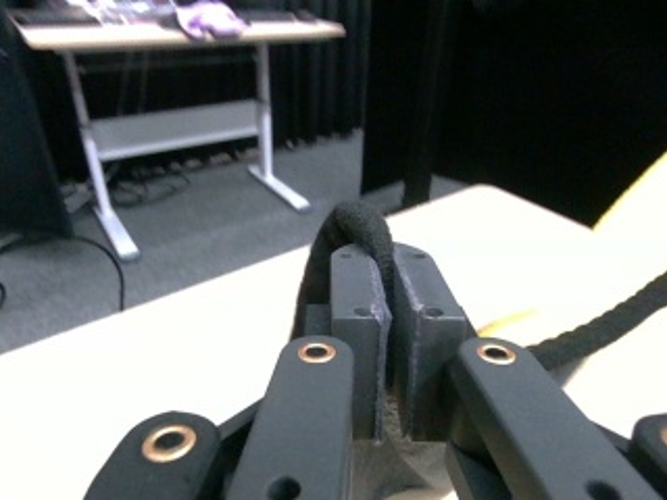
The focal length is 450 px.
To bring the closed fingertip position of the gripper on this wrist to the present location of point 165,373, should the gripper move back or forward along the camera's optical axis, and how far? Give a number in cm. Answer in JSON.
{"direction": "forward", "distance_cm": 24.9}

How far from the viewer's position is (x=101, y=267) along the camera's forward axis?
5.641 ft

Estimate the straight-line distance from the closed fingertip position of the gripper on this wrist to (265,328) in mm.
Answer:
314

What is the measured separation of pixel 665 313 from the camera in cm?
44.8

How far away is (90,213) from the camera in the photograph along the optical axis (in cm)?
204.6

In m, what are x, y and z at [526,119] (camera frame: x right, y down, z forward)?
(0.430, -0.291, 1.002)

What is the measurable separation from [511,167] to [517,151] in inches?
1.67

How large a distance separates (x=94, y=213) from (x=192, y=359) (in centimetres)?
190.8

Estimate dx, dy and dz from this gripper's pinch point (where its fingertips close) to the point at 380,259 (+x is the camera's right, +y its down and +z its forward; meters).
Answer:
(0.001, -0.005, -0.004)

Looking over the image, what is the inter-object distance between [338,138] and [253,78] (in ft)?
2.617

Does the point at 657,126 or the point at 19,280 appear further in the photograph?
the point at 19,280

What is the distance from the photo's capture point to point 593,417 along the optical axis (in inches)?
13.42

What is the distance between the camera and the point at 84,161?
2.009 m

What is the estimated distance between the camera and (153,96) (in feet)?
6.782

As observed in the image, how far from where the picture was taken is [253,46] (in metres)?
2.238

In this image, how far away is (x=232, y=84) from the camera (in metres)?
2.259

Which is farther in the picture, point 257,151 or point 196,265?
point 257,151

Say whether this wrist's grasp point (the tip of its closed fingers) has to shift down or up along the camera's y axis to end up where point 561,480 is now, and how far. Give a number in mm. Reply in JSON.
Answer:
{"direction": "down", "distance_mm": 18}

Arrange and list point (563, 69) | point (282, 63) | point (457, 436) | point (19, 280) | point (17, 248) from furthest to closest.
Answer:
point (282, 63)
point (17, 248)
point (19, 280)
point (563, 69)
point (457, 436)

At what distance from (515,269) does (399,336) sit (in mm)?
456

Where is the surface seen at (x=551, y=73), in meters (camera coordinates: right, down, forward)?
(0.451, -0.365, 0.927)

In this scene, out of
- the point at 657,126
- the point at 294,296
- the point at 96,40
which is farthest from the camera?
the point at 96,40

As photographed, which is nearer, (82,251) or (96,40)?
(96,40)

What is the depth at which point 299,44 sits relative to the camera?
248.2 centimetres

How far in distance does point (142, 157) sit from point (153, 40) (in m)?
0.876

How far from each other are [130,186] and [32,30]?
3.185ft

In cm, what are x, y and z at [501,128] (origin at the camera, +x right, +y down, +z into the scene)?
(39.9, -28.9, 106.8)
